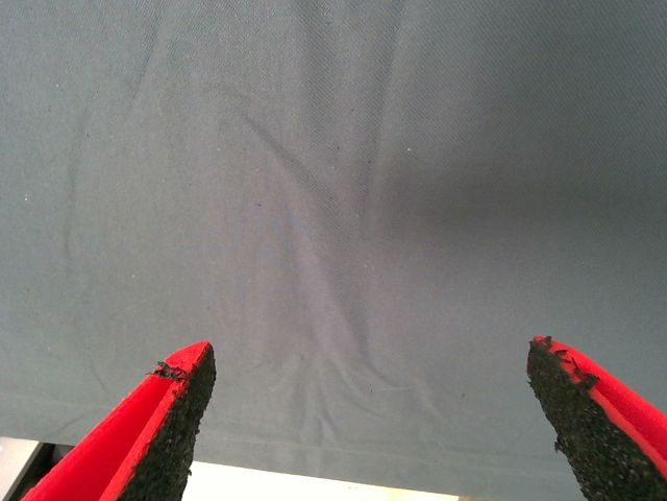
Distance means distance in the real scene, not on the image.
> Can you measure the spot at pixel <612, 466> to the spot at pixel <384, 334>? Tell me briefly.
Roughly 17.7cm in a straight line.
> Between the spot at pixel <288, 471> and the spot at pixel <171, 188>, how far is it? Tell me briefly.
About 26.6cm, straight-line.
> Estimate the distance that separates the spot at pixel <42, 341> and the spot at pixel <189, 79>. Tell me briefly.
Approximately 21.5cm.
> Which of the spot at pixel <42, 341> or the spot at pixel <189, 79> is the shorter distance from the camera? Tell me briefly.
The spot at pixel <189, 79>, I think.
> What's the range from the camera to the spot at pixel <384, 334>? Tell me briefly.
24.5cm, roughly.
> Tell me the distance between the camera and the spot at pixel <222, 448>. Tell me briefly.
32.7cm, roughly.
